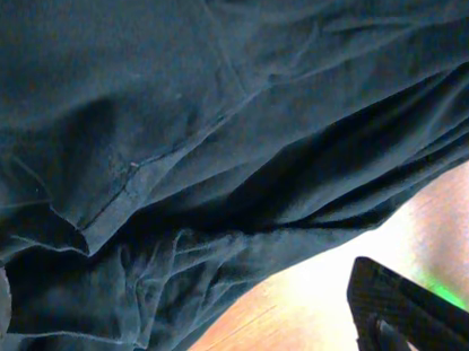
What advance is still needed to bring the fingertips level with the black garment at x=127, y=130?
5.0 centimetres.
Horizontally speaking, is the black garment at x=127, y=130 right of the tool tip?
Nope.
